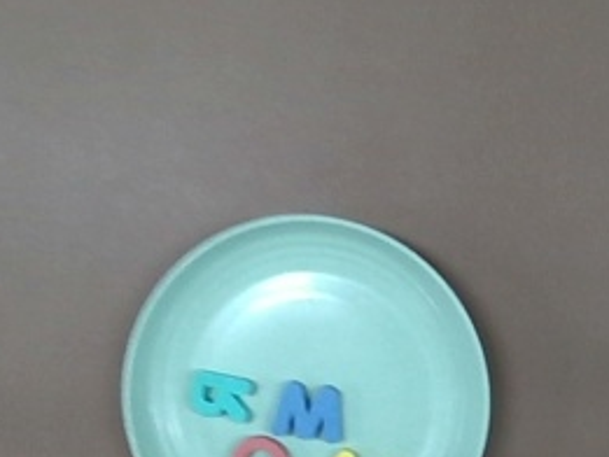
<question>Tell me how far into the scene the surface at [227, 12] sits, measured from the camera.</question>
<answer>about 521 millimeters</answer>
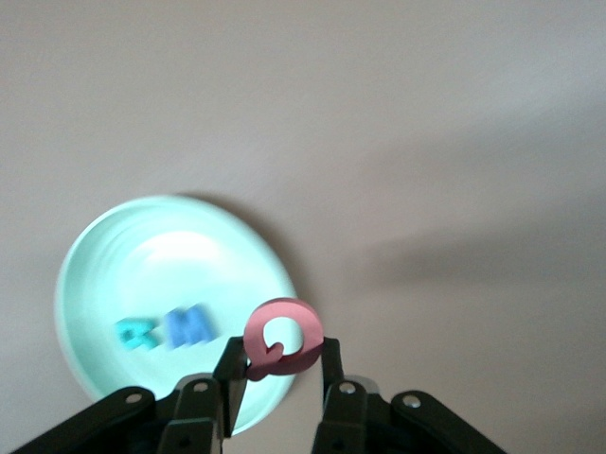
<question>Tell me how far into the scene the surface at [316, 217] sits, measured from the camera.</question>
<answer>about 275 millimeters</answer>
